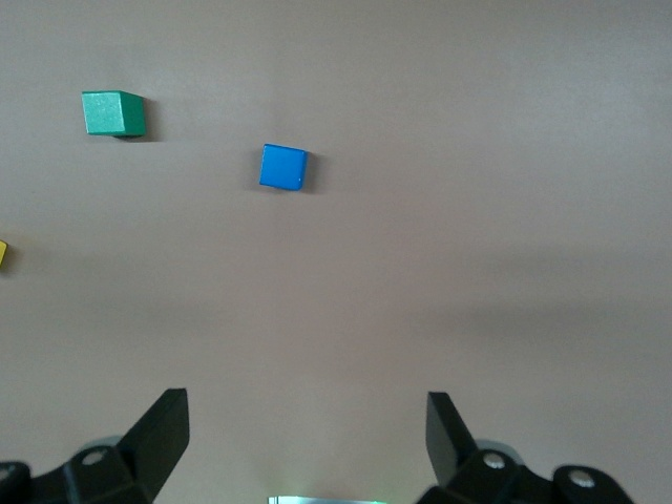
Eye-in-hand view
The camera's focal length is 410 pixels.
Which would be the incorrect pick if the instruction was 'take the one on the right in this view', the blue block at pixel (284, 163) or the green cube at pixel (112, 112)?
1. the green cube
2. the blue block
1
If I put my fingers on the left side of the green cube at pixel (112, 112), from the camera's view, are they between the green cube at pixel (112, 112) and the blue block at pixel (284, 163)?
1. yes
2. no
2
